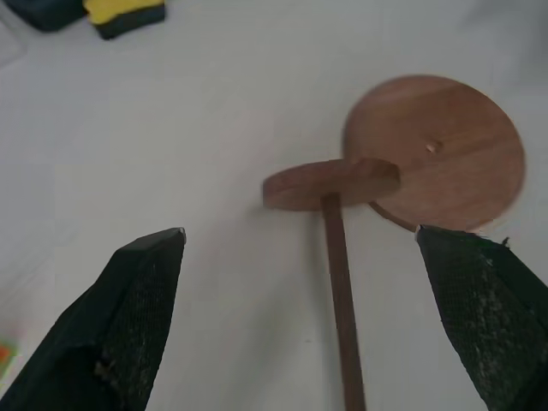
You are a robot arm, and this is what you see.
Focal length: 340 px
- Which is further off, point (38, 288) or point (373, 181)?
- point (38, 288)
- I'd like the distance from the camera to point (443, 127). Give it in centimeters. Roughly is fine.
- 26 cm
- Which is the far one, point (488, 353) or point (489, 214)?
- point (489, 214)
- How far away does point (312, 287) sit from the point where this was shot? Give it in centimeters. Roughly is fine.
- 23 cm
